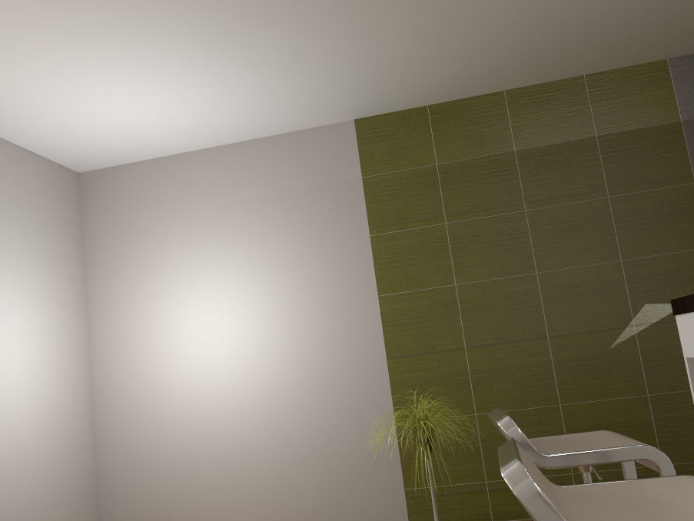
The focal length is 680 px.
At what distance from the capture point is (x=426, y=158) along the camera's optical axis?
4640mm

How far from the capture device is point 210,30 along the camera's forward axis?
333 cm

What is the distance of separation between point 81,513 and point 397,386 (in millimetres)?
2268

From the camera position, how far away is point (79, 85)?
3.73 metres

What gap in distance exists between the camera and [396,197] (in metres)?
4.64

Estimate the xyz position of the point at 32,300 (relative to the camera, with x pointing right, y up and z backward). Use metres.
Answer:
(-2.02, -0.26, -4.37)

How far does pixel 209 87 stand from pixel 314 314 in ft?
5.41

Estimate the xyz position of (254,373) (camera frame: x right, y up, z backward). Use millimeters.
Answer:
(-632, -776, -4671)

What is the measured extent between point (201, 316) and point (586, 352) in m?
2.58

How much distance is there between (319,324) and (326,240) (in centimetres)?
58

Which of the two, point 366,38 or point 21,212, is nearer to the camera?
point 366,38

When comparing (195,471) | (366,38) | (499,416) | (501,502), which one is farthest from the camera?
(195,471)

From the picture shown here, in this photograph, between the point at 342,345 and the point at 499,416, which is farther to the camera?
the point at 342,345

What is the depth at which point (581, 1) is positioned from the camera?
353cm

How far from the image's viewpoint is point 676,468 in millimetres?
4102

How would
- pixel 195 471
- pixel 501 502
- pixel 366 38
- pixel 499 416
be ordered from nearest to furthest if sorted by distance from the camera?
pixel 499 416 < pixel 366 38 < pixel 501 502 < pixel 195 471

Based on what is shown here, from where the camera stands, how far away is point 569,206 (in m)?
4.42

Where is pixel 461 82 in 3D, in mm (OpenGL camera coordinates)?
(736, 1143, -4371)

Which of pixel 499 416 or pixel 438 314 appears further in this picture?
pixel 438 314

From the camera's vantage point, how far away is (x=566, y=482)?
13.8 feet

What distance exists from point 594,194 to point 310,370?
2.19 metres

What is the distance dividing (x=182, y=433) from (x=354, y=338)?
1370 millimetres

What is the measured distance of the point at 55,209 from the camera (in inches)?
188
